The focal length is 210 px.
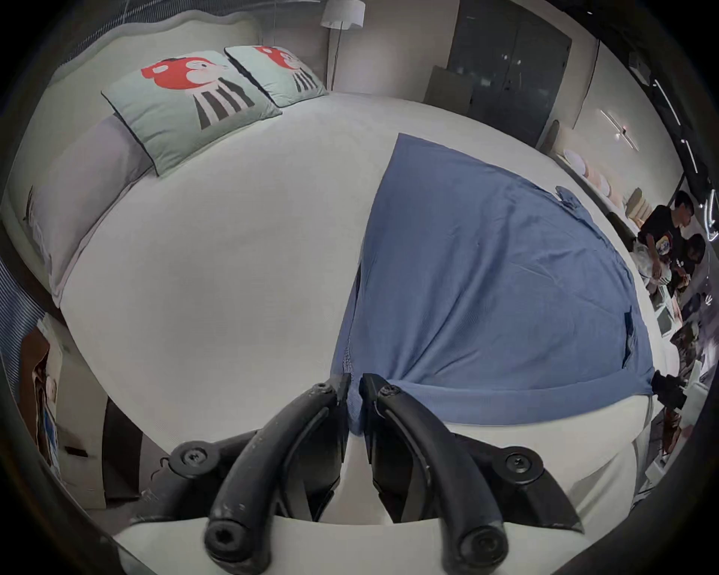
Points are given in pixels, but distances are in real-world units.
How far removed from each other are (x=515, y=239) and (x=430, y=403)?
217mm

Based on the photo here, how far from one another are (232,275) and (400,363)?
14.7 centimetres

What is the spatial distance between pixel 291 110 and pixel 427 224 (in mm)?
644

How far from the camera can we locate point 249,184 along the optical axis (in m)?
0.229

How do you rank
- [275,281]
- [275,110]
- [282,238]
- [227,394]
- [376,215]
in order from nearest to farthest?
[227,394], [275,281], [282,238], [376,215], [275,110]

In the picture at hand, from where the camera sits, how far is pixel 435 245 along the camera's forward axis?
0.638 ft

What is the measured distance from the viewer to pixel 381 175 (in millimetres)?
257

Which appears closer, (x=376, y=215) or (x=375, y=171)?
(x=376, y=215)

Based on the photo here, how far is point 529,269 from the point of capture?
0.193m

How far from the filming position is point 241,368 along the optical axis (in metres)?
0.118

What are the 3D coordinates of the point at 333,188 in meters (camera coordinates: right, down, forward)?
(-0.031, -0.115, 0.230)

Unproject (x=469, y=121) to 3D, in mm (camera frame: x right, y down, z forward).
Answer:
(546, -828, 757)

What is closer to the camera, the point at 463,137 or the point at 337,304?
the point at 337,304

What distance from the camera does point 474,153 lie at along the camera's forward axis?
38.9 cm

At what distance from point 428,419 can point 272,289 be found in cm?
13.3

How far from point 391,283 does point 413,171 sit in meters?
0.203

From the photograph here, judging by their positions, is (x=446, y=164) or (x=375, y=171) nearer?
(x=375, y=171)

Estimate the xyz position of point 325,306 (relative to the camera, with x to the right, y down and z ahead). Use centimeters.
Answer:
(-2.4, 1.4, 14.8)

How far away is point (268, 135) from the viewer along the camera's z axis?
34.3cm

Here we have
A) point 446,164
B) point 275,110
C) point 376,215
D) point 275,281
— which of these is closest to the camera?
point 275,281

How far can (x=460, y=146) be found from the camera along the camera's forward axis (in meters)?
0.402

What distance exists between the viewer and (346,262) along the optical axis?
0.561 feet

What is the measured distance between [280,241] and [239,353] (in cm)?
10.1
